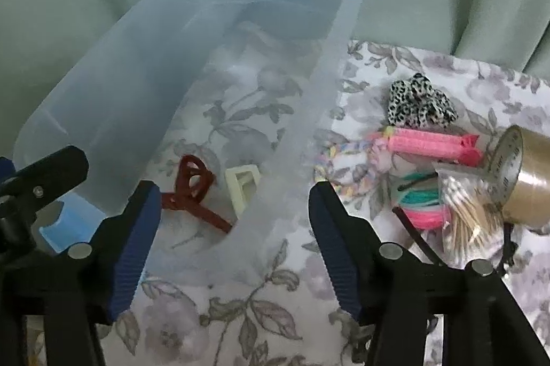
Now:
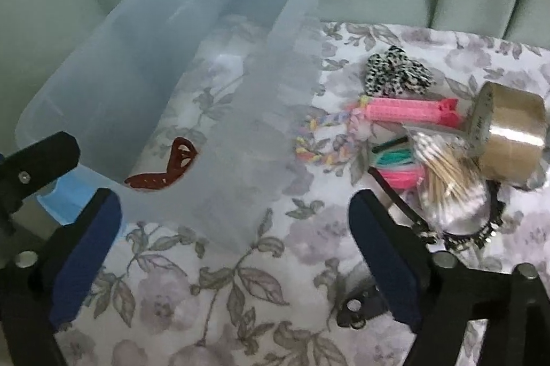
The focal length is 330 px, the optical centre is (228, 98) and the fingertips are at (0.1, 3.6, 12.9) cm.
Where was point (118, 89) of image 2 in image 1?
[125, 99]
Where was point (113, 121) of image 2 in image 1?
[120, 132]
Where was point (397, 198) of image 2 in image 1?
[418, 237]
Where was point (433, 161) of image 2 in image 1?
[459, 205]
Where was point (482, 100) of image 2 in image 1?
[506, 140]
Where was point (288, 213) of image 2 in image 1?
[304, 246]
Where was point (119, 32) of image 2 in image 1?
[130, 38]
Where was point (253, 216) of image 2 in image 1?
[268, 246]
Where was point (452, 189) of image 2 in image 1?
[476, 235]
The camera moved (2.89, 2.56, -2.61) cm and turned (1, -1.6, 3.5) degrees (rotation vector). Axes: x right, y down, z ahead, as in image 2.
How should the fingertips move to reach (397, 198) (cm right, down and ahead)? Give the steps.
Same point in image 1: (418, 237)
Lens distortion: too large to triangulate
Depth: about 22.9 cm
Right of the camera: about 13.4 cm
Down from the camera: about 7.9 cm
Offset = (right, down, depth) - fingertips = (13.4, 7.9, 22.9) - (0.1, 3.6, 12.9) = (13.3, 4.3, 10.0) cm
Between the fingers? no
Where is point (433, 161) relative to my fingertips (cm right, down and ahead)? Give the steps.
Same point in image 1: (459, 205)
Lens distortion: too large to triangulate
Depth: about 21.4 cm
Right of the camera: about 15.6 cm
Down from the camera: about 4.8 cm
Offset = (right, down, depth) - fingertips = (15.6, 4.8, 21.4) - (0.1, 3.6, 12.9) = (15.5, 1.2, 8.5) cm
Between the fingers? no
